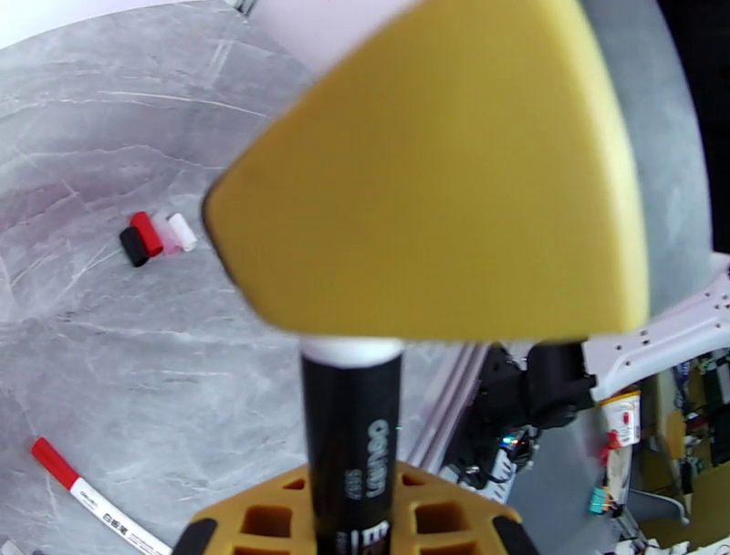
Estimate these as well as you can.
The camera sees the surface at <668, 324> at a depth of 26.1 centimetres.
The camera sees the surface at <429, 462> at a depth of 35.4 centimetres.
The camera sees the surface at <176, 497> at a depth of 21.5 centimetres.
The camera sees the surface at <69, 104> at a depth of 28.0 centimetres.
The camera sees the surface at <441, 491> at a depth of 7.2 centimetres.
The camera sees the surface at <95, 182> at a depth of 27.4 centimetres.
